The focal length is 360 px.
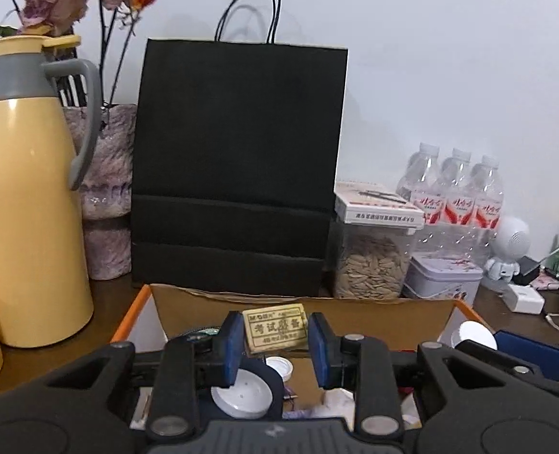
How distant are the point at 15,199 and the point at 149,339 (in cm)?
18.1

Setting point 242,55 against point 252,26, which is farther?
point 252,26

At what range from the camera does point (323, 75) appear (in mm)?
388

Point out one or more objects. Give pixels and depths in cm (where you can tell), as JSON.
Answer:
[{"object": "yellow thermos jug", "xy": [21, 202], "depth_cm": 26.3}, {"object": "black paper bag", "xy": [237, 169], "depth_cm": 42.5}, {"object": "small tan eraser block", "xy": [274, 331], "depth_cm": 15.0}, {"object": "white round lid", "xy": [241, 395], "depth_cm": 21.2}, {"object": "open cardboard box", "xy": [309, 305]}, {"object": "seed jar", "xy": [372, 260], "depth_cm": 45.4}]

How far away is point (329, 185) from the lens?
0.424 meters

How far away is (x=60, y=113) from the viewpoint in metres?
0.296

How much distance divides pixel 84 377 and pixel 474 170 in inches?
24.44

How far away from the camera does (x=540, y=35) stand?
0.473 meters

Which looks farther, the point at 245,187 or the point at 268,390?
the point at 245,187

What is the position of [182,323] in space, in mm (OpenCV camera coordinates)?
(-96, 96, 338)

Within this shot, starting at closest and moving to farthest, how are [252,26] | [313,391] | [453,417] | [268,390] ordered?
[453,417] → [268,390] → [313,391] → [252,26]

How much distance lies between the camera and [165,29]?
459 mm

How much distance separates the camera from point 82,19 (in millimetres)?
439

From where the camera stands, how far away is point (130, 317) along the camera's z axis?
0.263 meters

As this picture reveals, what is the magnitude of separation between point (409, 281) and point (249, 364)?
315mm

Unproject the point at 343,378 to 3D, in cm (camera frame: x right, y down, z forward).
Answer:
(2.0, 4.6, 10.0)

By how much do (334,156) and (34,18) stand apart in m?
0.385

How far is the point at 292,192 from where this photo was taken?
430 millimetres
